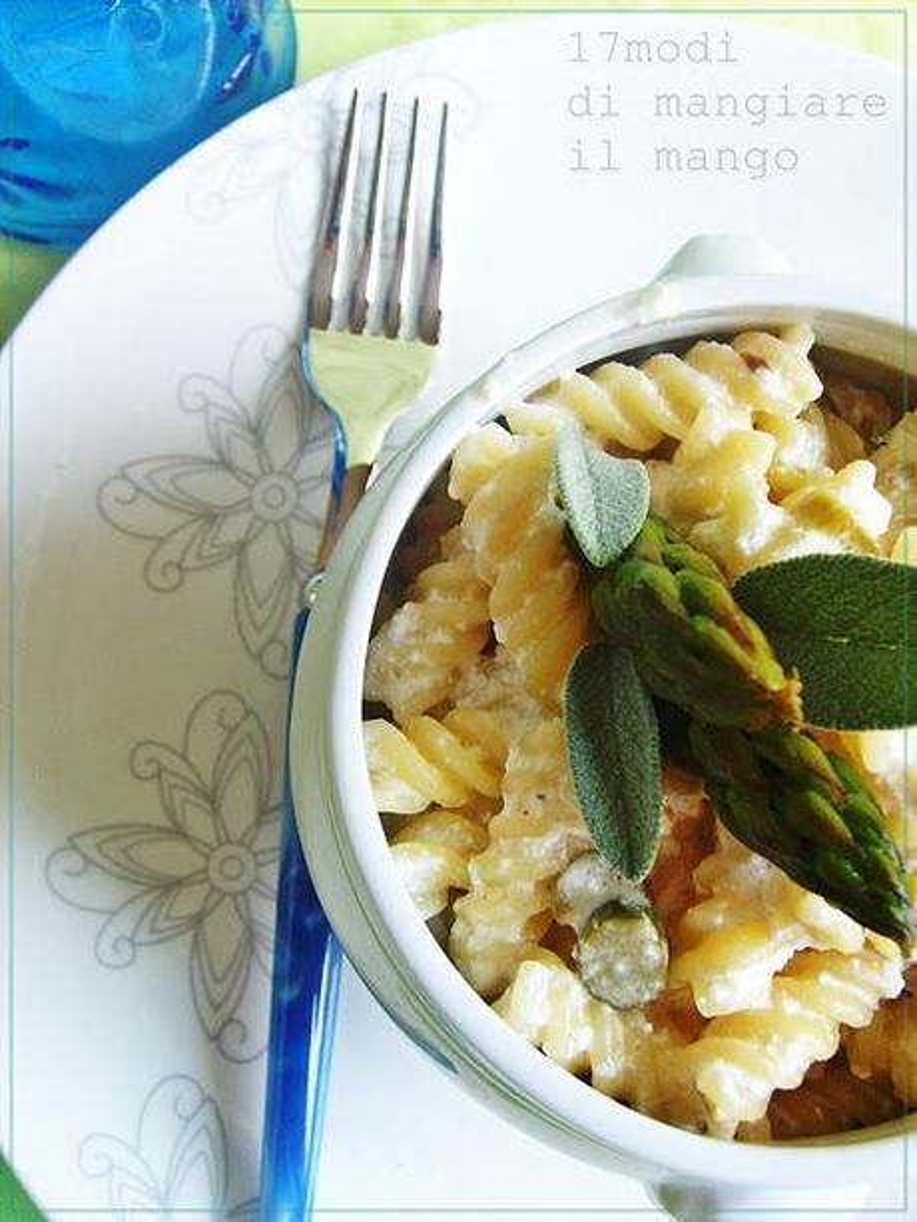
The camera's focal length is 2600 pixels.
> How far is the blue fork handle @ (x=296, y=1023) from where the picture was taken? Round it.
42 cm.
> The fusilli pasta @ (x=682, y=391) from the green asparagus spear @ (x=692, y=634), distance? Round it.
5 cm.
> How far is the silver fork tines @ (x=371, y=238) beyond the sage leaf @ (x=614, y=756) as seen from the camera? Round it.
10 cm.
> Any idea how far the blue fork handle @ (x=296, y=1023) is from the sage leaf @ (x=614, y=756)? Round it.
9 cm.
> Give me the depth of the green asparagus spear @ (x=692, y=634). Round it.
35 cm.
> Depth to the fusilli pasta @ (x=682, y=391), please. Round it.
38 cm.
